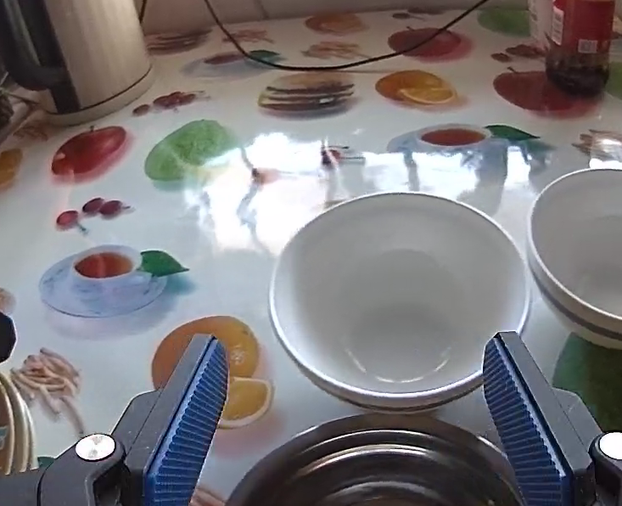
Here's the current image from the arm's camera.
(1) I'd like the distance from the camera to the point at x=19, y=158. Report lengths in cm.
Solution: About 50.2 cm from the camera.
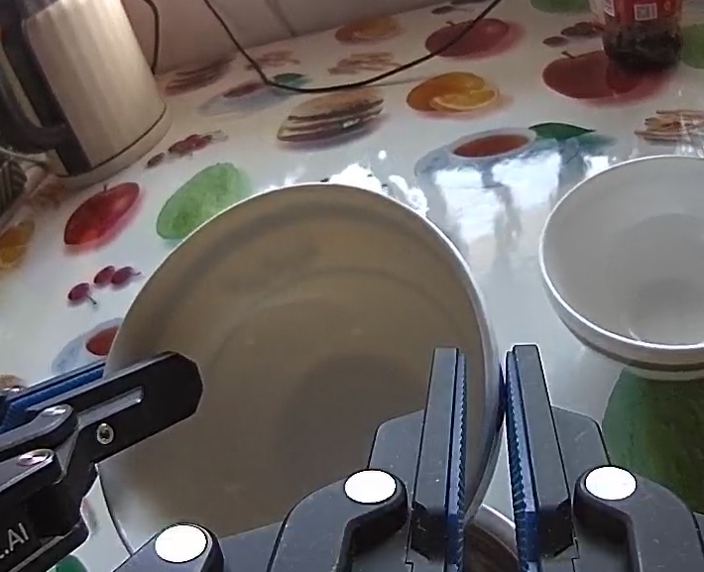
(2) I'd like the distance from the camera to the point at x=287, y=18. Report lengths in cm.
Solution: About 67.6 cm from the camera.
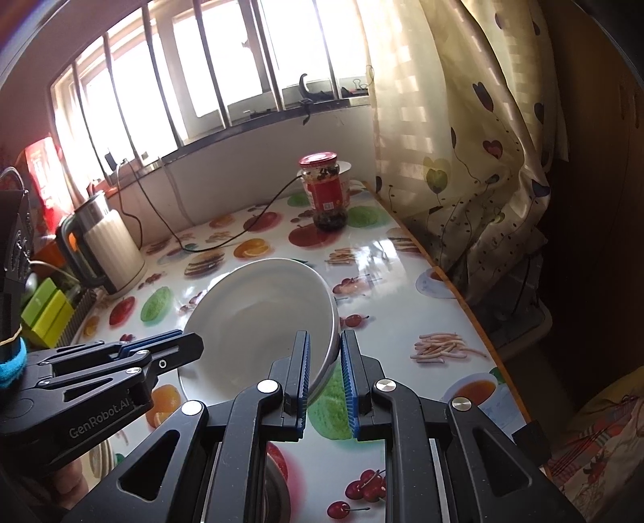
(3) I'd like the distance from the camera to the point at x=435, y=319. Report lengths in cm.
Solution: About 26.0 cm from the camera.
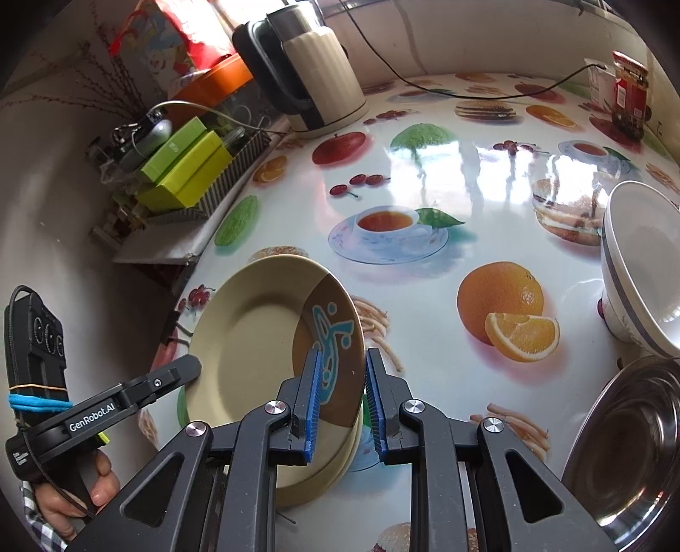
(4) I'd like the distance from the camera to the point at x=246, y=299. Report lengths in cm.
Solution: About 16.8 cm from the camera.
